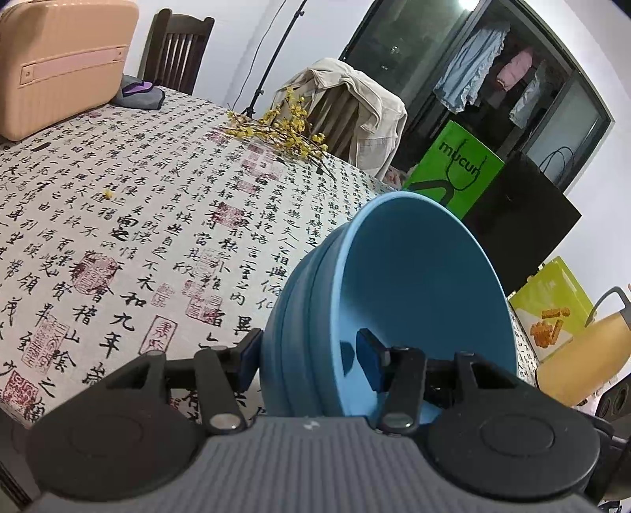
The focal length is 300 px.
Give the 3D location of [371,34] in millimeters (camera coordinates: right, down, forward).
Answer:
(413, -1603, 1588)

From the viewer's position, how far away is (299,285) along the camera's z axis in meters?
0.11

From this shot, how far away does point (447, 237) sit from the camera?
169 millimetres

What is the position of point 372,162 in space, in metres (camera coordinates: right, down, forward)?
(0.289, -0.490, 1.368)

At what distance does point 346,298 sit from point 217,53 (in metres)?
1.68

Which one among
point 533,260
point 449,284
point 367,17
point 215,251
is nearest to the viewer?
point 449,284

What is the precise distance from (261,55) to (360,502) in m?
2.00

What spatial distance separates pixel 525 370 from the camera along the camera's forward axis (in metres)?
0.50

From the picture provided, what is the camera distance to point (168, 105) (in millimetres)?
586

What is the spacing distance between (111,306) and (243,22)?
179.5cm

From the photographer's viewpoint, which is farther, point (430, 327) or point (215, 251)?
point (215, 251)

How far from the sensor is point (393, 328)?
0.20m

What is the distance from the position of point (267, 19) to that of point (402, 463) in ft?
7.00

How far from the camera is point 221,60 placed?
1355 mm

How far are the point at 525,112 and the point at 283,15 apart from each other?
8.552ft

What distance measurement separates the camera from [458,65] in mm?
2078

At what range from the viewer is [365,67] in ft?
5.83

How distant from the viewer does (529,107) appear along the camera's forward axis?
218.4 cm

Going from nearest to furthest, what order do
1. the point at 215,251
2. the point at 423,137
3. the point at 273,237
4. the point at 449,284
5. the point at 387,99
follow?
the point at 449,284 → the point at 215,251 → the point at 273,237 → the point at 387,99 → the point at 423,137

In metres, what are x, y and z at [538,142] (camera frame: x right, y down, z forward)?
(2.049, -1.096, 1.934)

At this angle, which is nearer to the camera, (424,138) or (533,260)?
(533,260)

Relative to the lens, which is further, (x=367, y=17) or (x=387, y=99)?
(x=367, y=17)

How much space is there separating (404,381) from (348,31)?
215.2cm
